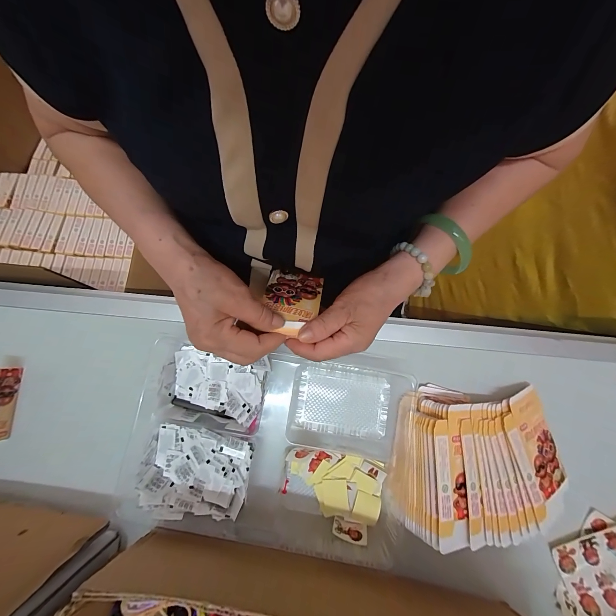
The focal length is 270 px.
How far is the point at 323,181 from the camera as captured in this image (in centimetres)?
20.5

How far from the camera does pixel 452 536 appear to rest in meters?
0.291

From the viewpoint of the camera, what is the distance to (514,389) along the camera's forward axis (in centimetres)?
35.4

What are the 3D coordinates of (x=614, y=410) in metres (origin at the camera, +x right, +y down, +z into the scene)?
(0.431, 0.143, 0.385)

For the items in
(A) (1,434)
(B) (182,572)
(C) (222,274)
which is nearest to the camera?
(C) (222,274)

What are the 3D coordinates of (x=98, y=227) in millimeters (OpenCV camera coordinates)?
(-466, -180, 610)

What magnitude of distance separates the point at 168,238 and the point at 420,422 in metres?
0.335

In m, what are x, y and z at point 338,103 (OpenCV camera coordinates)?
(0.019, -0.127, 0.170)

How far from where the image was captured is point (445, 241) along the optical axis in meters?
0.280

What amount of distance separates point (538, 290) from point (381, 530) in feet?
1.886

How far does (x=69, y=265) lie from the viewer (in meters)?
0.595

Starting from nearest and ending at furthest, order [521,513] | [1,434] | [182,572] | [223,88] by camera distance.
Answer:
[223,88]
[182,572]
[521,513]
[1,434]

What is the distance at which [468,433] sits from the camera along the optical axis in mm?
316

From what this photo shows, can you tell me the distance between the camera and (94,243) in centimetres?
60.2

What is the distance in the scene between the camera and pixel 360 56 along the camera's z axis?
0.157 meters

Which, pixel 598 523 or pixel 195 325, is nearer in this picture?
pixel 195 325

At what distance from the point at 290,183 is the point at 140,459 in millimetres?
343

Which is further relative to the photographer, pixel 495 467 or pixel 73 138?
pixel 495 467

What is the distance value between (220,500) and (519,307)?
0.693 m

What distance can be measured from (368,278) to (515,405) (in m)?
0.254

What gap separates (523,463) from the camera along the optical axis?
318 mm

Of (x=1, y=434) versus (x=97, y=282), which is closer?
(x=1, y=434)

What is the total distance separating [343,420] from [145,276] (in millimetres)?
522
